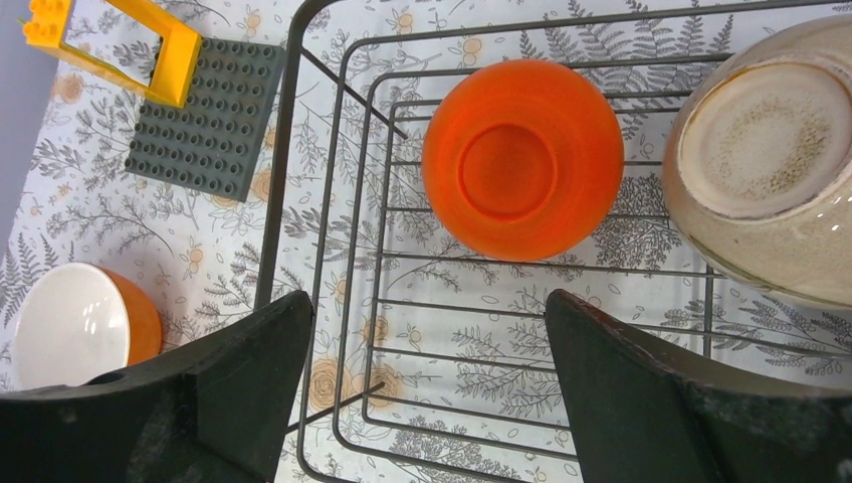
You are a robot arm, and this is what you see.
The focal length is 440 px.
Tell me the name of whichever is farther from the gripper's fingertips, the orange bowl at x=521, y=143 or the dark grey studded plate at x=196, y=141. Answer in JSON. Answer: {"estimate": "dark grey studded plate"}
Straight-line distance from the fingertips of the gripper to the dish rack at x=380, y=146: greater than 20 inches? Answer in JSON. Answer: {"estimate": false}
